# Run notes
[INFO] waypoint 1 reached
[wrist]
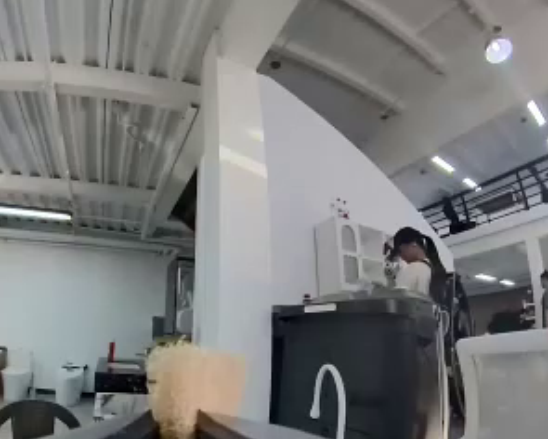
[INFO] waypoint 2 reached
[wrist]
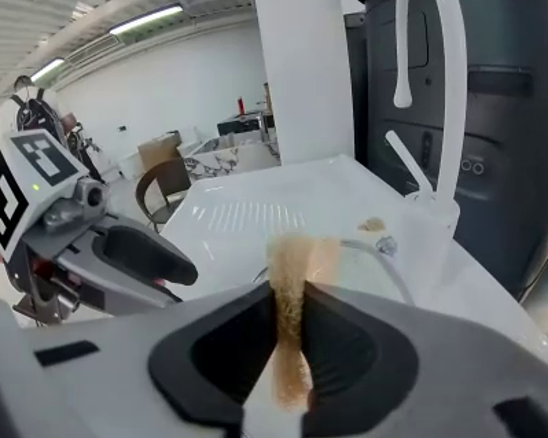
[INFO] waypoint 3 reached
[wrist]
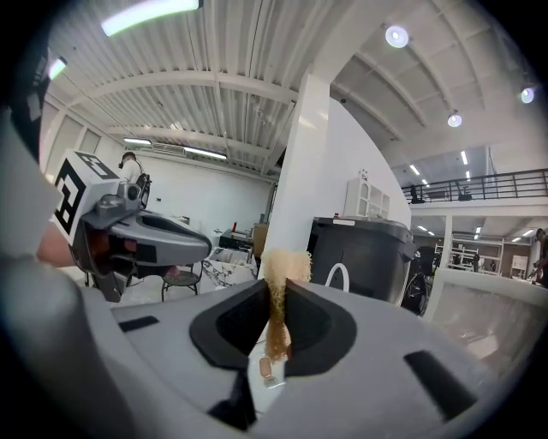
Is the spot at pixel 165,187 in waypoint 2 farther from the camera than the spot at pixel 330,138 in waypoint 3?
no

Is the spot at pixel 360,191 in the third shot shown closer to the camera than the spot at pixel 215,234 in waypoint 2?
no

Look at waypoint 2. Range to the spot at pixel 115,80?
around 3.37 m

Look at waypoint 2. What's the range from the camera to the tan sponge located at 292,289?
around 0.10 m

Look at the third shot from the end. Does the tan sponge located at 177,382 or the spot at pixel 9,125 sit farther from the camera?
the spot at pixel 9,125

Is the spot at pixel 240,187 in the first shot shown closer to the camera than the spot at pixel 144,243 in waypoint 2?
no

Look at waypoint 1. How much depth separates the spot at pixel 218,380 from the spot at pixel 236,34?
around 1.38 m

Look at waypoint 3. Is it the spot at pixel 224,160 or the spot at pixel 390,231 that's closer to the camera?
the spot at pixel 390,231

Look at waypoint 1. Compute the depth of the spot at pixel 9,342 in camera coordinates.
around 2.75 m

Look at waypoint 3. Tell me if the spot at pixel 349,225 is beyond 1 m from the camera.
no

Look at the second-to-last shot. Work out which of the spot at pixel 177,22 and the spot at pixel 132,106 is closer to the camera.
the spot at pixel 177,22

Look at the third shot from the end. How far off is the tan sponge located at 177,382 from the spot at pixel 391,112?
around 7.63 m

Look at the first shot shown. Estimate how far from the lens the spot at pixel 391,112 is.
around 6.71 m

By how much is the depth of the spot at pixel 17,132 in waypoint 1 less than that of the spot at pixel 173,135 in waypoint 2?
1.95 m

